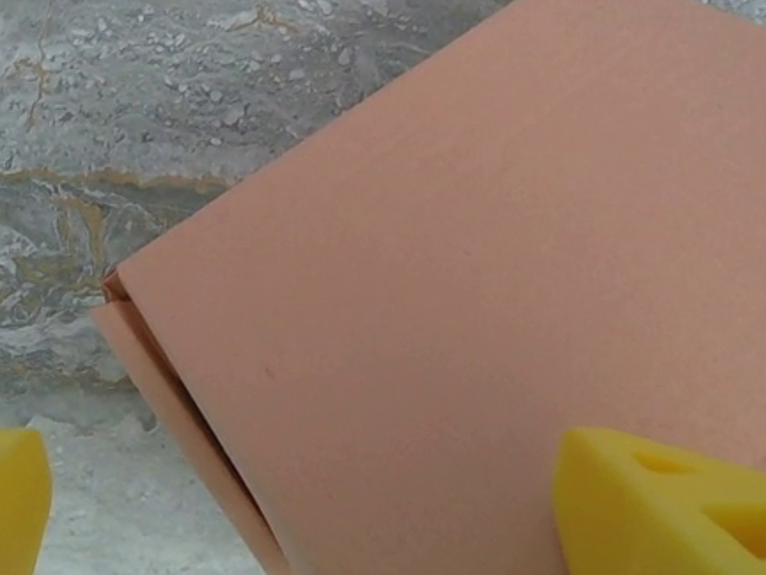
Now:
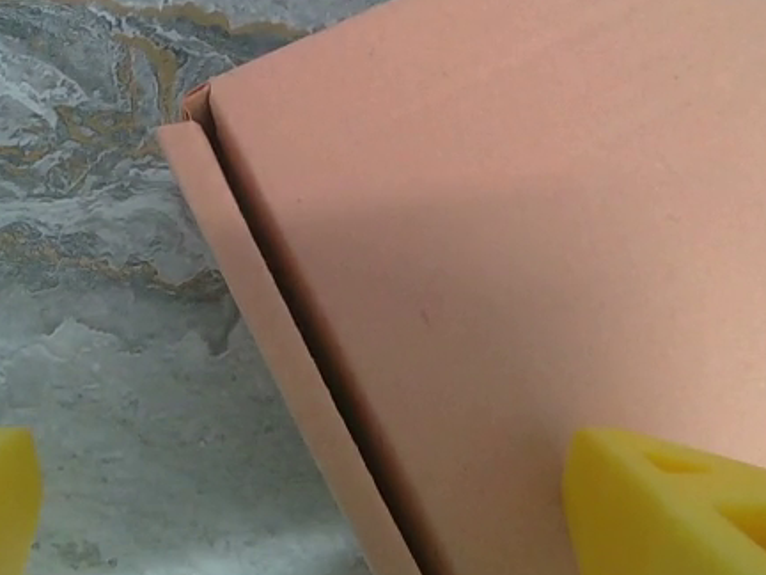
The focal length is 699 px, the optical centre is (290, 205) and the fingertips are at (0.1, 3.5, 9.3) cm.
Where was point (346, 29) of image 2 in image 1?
[216, 210]
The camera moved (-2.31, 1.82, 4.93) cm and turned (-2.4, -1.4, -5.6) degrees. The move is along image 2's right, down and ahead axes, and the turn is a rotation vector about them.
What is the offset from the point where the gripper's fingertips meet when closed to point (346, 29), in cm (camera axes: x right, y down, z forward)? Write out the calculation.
Same point in image 1: (216, 210)
Lens distortion: small
With the camera's turn undone = (216, 210) rotated by (2.4, 1.4, 5.6) degrees = (234, 174)
Disparity in y = 174 - 29 = 145 px
Pixels from centre = 174 - 205 = -31 px
Depth = (focal length * move down - pixels from centre * move ahead) / disparity = (699 * 1.82 - (-31) * 4.93) / 145 = (1272.18 - (-152.83)) / 145 = 1425.01 / 145 = 9.8 cm
Right of the camera = (x - centre x) * depth / focal length = (346 - 290) * 9.8 / 699 = 0.8 cm
Down from the camera = (y - centre y) * depth / focal length = (29 - 205) * 9.8 / 699 = -2.5 cm
Offset = (right, down, depth) - fingertips = (0.8, -2.5, 9.8) - (0.1, 3.5, 9.3) = (0.7, -6.0, 0.5) cm
Would closing now pinch that exact spot? no
